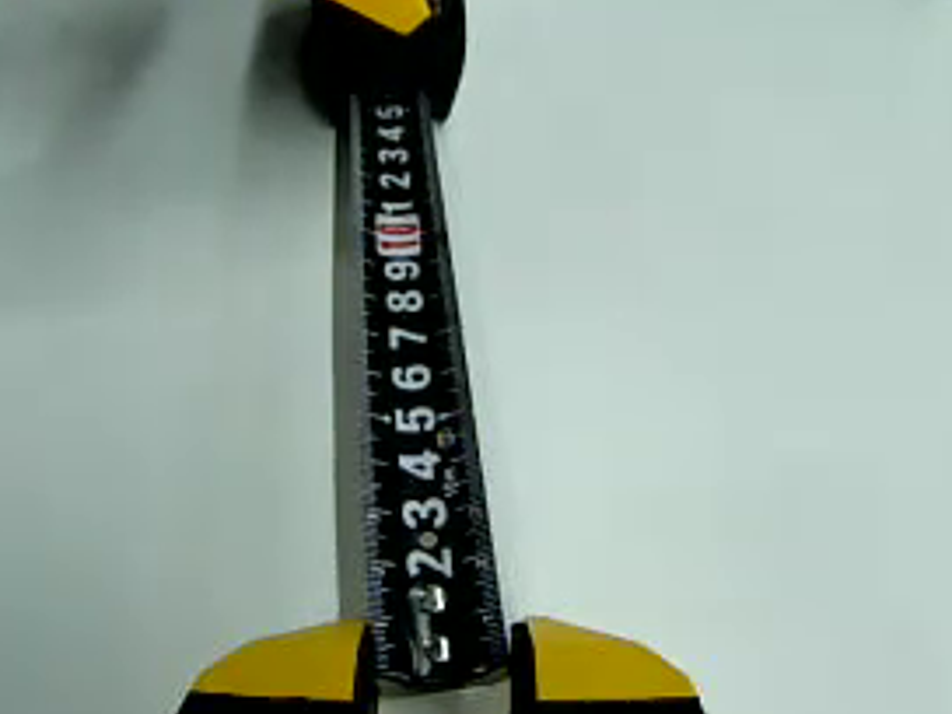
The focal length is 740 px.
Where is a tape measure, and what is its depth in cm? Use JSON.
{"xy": [425, 523], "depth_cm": 12.3}
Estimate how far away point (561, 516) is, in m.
0.151
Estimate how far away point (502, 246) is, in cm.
19.9
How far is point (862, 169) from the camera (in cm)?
23.9
